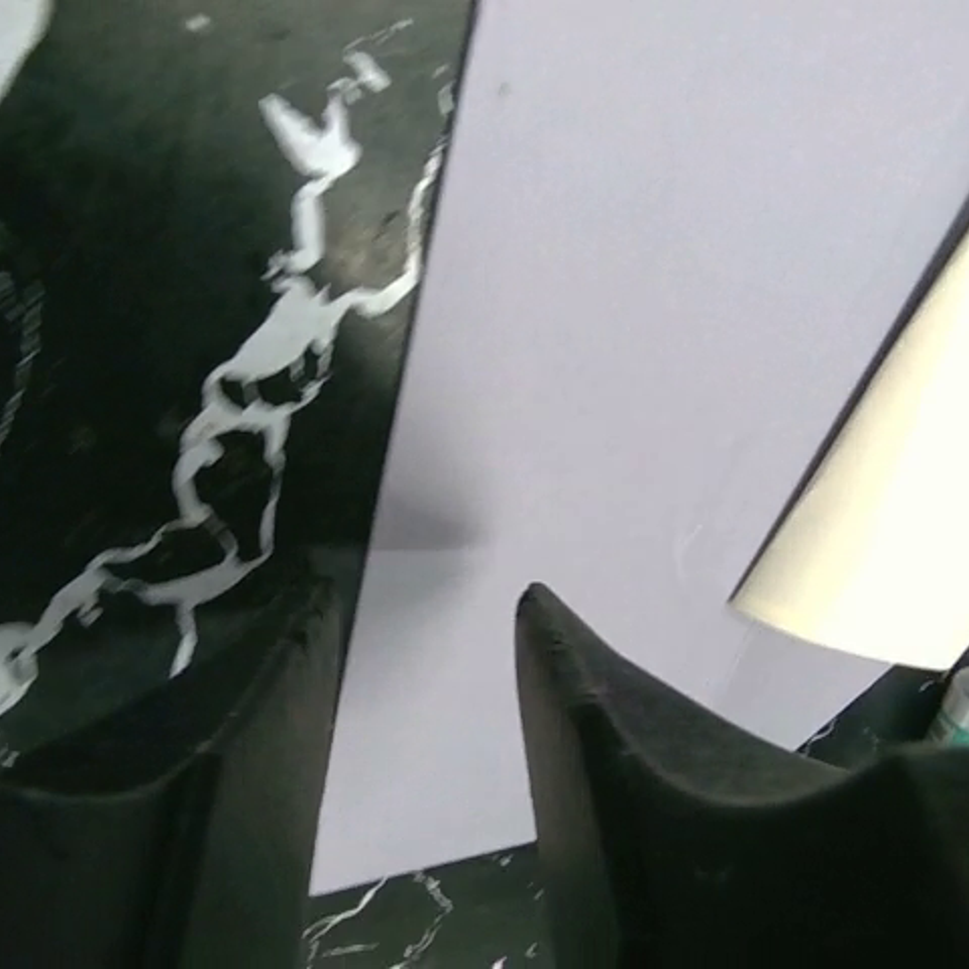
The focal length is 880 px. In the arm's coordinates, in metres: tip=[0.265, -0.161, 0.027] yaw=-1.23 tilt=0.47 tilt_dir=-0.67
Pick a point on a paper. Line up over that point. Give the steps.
Paper: pixel (965, 465)
Going straight down, the gripper lands at: (399, 557)
Gap right in the picture: about 0.127 m
Gap up in the picture: about -0.005 m (measured parallel to the ground, though from here the point appears above the landing spot)
Picture right, in the arm's axes = (cos(yaw), sin(yaw)) = (cos(-1.23), sin(-1.23)) = (0.334, -0.942)
Picture up, in the arm's axes = (-sin(yaw), cos(yaw)) = (0.942, 0.334)
Move = gap right * picture right + gap up * picture up = 0.127 * (0.334, -0.942) + (-0.005) * (0.942, 0.334) = (0.038, -0.121) m
New position = tip + move = (0.265, -0.161) + (0.038, -0.121) = (0.303, -0.282) m
Distance to move = sqrt(0.038^2 + (-0.121)^2) = 0.127 m
Lined up before moving (within 0.02 m)? 0.127 >= 0.02, so no
